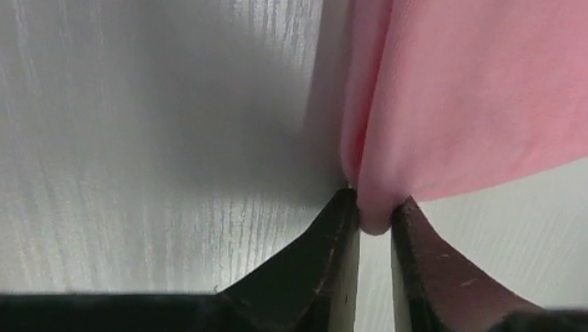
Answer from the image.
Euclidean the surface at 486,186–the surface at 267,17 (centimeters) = 9.8
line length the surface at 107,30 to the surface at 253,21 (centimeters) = 2.6
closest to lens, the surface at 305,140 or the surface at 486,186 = surface at 305,140
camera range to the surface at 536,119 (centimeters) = 15.5
